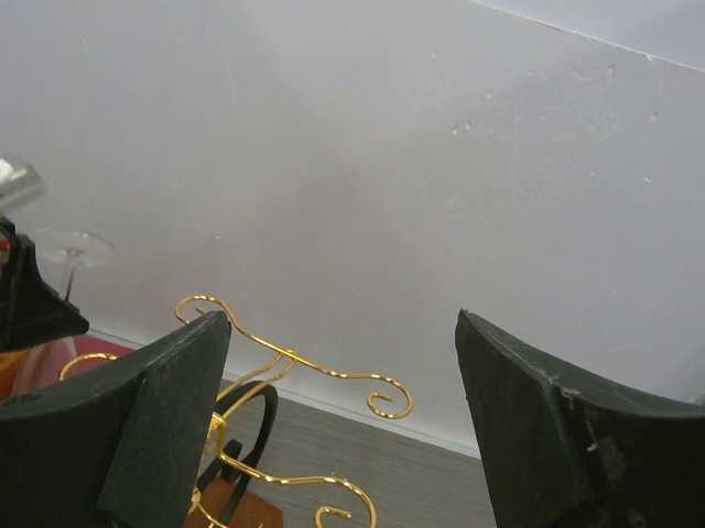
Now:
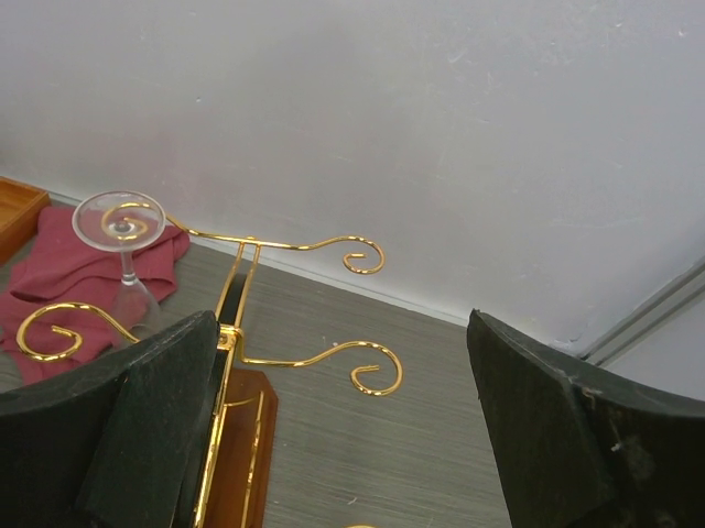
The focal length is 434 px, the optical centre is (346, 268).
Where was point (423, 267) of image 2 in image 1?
[434, 395]
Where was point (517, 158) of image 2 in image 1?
[517, 286]
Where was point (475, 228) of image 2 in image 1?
hidden
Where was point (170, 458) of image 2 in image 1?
on the gripper
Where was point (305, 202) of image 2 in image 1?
[315, 331]
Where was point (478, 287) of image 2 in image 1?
hidden
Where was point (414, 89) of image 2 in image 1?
[417, 227]
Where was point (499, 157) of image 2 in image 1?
[500, 286]
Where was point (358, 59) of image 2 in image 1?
[366, 202]
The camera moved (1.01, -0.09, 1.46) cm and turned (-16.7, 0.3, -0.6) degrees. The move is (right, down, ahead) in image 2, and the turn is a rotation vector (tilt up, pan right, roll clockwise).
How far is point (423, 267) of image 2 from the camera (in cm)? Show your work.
Match in image 1: (434, 395)
Lens distortion: small
With the camera's turn undone = (434, 395) rotated by (16.7, -0.3, 0.6) degrees = (427, 266)
Disparity in x = 427 − 423 = 4 px, too small to triangulate
Depth ≈ 68.3 cm
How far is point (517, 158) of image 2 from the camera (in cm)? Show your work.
Match in image 1: (517, 286)
Lens distortion: small
With the camera's turn undone = (517, 286) rotated by (16.7, -0.3, 0.6) degrees = (520, 159)
Disparity in x = 520 − 517 = 3 px, too small to triangulate
Depth ≈ 52.6 cm
